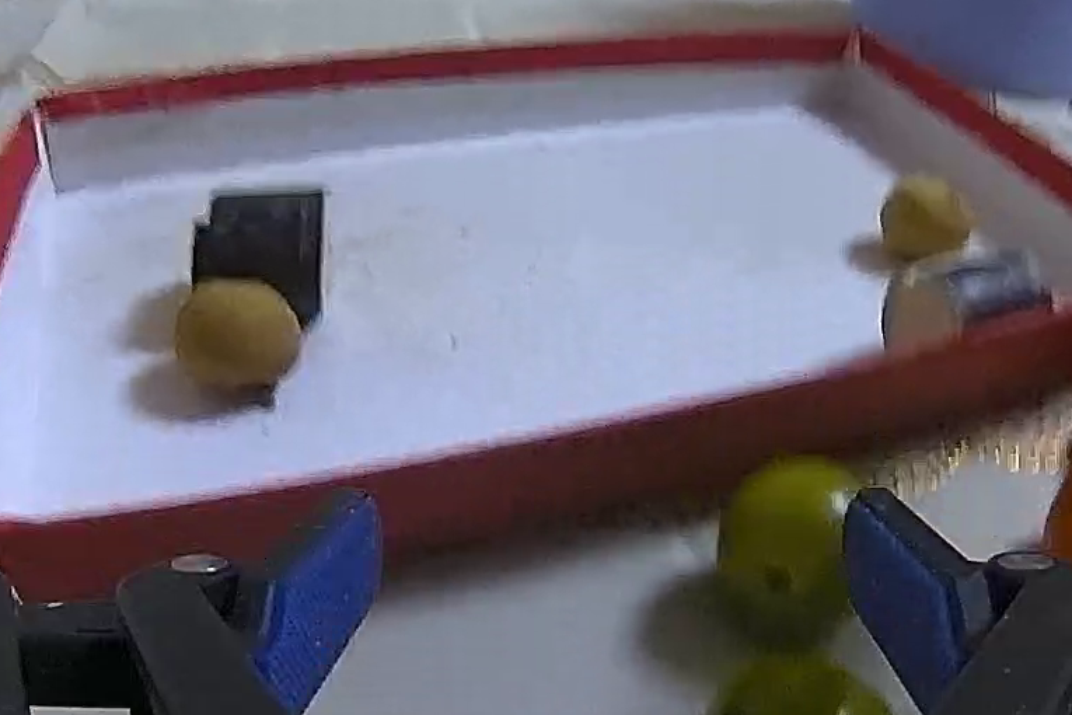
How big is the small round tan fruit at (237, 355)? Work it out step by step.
Physical size ~ 2.7 cm
Opposite edges: (237, 279), (237, 397)
Size in pixels = 397 - 279 = 118 px
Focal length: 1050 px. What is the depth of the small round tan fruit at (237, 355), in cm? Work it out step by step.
Distance = focal length * physical size / size in pixels = 1050 * 2.7 / 118 = 24.0 cm
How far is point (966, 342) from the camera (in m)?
0.23
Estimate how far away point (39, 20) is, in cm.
47.4
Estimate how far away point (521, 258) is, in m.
0.31
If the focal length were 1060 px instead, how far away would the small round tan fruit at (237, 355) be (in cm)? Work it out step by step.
Distance = focal length * physical size / size in pixels = 1060 * 2.7 / 118 = 24.3 cm
